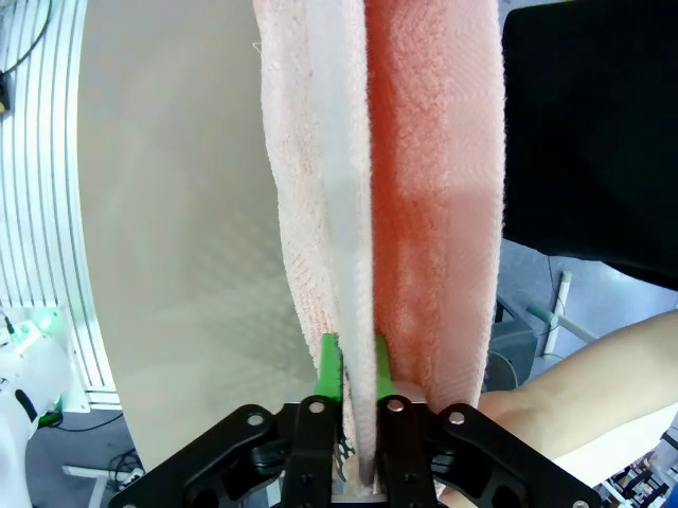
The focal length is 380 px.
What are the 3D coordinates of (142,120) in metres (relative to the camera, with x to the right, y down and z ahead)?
(-0.251, -0.178, 0.418)

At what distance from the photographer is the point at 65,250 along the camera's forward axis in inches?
22.02

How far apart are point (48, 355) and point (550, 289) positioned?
6.924 feet

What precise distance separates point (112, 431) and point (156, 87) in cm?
176.7

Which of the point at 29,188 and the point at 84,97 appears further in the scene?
the point at 29,188

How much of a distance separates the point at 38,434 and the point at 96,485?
0.420 metres

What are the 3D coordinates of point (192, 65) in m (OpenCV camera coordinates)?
(-0.187, -0.246, 0.414)

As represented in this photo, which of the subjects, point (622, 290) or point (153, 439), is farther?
point (622, 290)

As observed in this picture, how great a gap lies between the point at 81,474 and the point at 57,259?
178.3cm

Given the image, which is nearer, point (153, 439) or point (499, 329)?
point (153, 439)

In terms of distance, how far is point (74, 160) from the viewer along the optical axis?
20.60 inches

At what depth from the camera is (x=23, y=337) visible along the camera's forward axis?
1.729 ft

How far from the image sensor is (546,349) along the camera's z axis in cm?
187.2

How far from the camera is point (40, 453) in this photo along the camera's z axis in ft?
4.770

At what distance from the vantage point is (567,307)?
191.7cm

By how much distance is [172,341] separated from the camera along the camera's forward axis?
0.510 meters

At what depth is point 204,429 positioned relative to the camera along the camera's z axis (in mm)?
566
